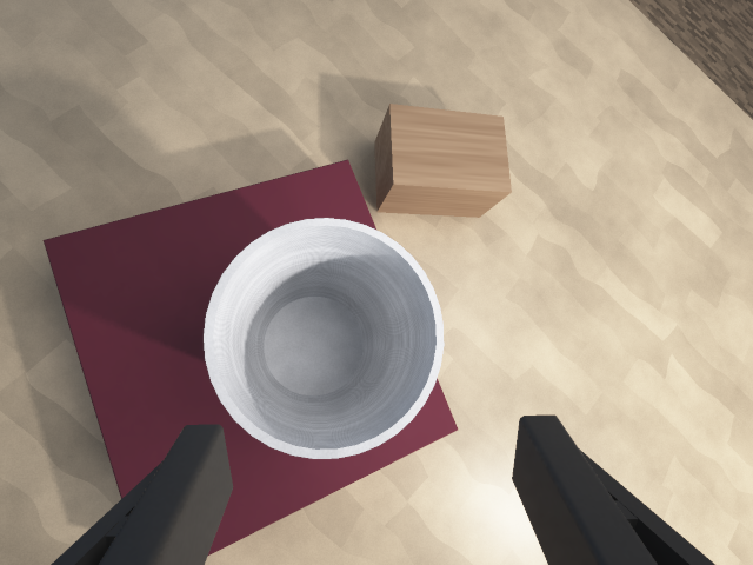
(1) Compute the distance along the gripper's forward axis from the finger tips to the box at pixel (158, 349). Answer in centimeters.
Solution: 11.5 cm from the fingertips.
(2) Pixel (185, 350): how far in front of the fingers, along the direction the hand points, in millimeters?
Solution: About 117 mm.
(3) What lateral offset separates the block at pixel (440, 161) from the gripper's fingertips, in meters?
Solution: It comes to 0.047 m right.
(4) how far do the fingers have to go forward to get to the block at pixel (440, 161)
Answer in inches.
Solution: Something like 7.9 in.
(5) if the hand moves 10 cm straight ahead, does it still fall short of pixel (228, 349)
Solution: no
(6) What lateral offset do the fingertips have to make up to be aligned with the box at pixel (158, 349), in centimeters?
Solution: For the box at pixel (158, 349): 10.7 cm left.
